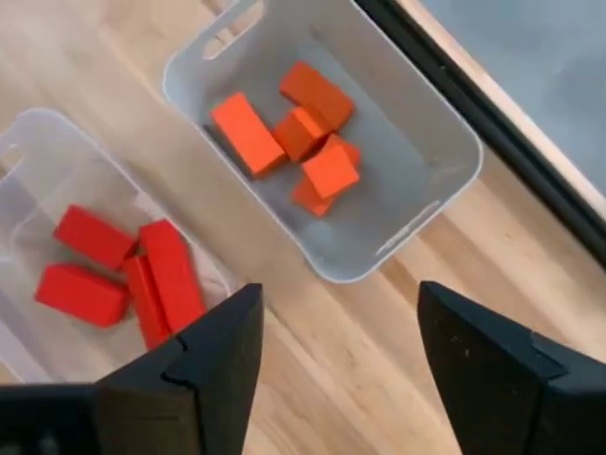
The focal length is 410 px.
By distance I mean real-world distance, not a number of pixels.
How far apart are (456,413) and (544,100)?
1.405m

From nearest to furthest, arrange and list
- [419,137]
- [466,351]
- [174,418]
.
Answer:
[174,418]
[466,351]
[419,137]

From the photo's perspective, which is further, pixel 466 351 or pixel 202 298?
pixel 202 298

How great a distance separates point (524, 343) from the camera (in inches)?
2.74

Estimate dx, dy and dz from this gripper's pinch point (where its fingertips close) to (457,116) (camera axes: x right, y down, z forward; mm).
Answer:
(90, -91, 158)

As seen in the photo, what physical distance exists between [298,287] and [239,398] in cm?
26.2

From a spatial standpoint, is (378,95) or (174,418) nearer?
(174,418)

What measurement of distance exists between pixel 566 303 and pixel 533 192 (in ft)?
0.320

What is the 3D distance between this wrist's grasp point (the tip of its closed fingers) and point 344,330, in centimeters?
24.1

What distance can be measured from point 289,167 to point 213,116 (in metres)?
0.074

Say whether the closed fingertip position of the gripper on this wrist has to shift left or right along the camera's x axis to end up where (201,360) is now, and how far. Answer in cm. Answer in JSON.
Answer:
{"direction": "left", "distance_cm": 2.8}

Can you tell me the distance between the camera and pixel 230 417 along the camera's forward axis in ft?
0.250

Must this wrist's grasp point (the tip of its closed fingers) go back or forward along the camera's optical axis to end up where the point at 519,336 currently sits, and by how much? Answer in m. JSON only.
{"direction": "back", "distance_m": 0.036}

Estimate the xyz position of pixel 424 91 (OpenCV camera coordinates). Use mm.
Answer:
(83, -92, 277)

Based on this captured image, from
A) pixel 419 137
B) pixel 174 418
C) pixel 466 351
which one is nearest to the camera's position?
pixel 174 418

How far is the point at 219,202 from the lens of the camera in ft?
1.141

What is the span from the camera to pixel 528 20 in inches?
49.03

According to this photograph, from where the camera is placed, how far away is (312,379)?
0.337m

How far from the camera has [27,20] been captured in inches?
14.14

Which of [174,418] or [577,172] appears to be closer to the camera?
[174,418]

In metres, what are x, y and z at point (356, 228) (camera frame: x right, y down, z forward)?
(0.045, 0.001, 0.344)

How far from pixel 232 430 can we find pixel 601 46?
159.9 centimetres

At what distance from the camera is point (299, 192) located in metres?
0.315

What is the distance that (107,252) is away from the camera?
0.325 m

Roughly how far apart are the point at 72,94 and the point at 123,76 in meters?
0.046

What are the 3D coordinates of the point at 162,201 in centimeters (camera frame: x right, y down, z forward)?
(-12.0, -2.2, 34.8)

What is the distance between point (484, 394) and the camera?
0.074m
